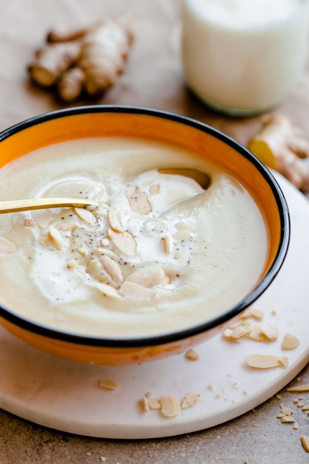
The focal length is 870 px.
**Depth ordering question: the ginger root seen at (84,58) in front of the toasted almond slice seen at (147,276) relative to the camera? True or false?**
False.

**Estimate how far from the lens the almond flake on plate seen at (262,361) is. A rough figure will do.**
From the viewpoint of this photo, the almond flake on plate seen at (262,361) is 451 millimetres away.

**Compute the depth of the gold spoon seen at (189,173) in camera coordinates. A rough figure will do.**
From the viewpoint of this photo, the gold spoon seen at (189,173) is 503 millimetres away.

**Tell me the distance between the gold spoon seen at (189,173) and the almond flake on plate seen at (262,361). A rough figure will do.**
The vector from the gold spoon seen at (189,173) to the almond flake on plate seen at (262,361) has a length of 119 millimetres.

**How long would a straight line from the toasted almond slice seen at (147,276) to the spot at (189,357) be? A rough figure will do.**
The actual distance between the toasted almond slice seen at (147,276) and the spot at (189,357) is close to 50 millimetres.

**what depth is the spot at (189,357) at
A rough figure will do.**
Measured from the camera, the spot at (189,357) is 449 millimetres away.

**Checking: how far is the spot at (284,306) from my camera right now? A rough figure will do.**
The depth of the spot at (284,306) is 477 millimetres.

